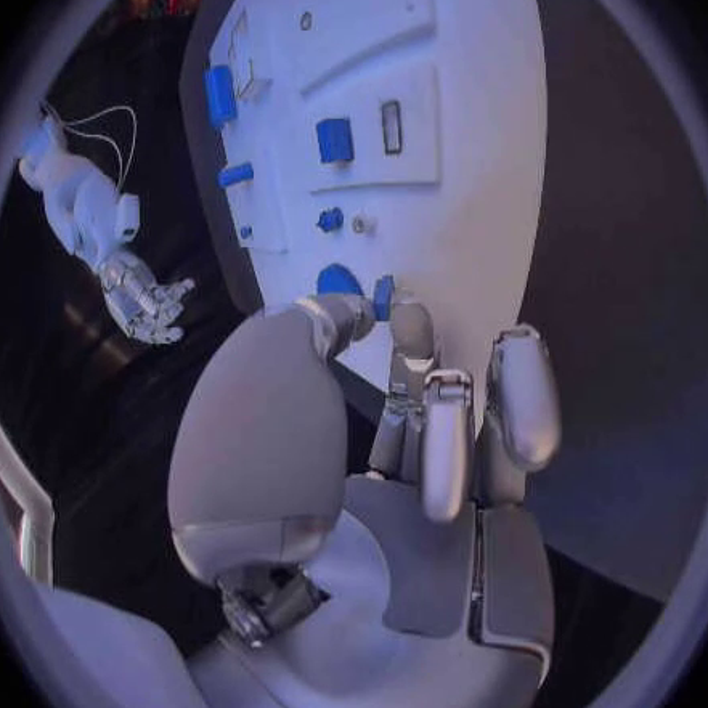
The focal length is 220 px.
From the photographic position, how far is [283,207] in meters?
0.211

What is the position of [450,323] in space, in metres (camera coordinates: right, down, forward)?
(0.067, -0.017, 0.141)

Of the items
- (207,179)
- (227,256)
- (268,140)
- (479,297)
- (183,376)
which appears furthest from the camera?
(183,376)

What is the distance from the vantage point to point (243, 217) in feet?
0.892

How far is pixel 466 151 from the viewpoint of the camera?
8.1 cm

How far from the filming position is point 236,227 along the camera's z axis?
303 mm

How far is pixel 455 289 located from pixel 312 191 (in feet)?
0.446

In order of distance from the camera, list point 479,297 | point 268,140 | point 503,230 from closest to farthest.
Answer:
point 503,230 → point 479,297 → point 268,140

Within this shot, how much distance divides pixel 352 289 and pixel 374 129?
0.331ft

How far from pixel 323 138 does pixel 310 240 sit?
4.05 inches

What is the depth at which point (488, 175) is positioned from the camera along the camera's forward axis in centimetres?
8.0

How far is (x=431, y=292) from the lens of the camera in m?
0.141

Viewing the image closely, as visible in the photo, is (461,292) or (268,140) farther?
(268,140)

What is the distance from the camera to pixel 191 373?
92.5 centimetres

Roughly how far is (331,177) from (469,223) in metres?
0.102

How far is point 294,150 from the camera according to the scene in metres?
0.155

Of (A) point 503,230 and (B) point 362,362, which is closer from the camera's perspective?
(A) point 503,230

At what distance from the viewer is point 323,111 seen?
0.387ft

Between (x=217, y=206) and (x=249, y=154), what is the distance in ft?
0.863

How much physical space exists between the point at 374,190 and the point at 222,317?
126.9 centimetres

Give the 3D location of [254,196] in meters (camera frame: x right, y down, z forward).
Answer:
(-0.124, -0.155, 0.226)

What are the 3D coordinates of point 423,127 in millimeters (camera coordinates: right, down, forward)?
(35, -94, 86)

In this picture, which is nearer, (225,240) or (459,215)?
(459,215)
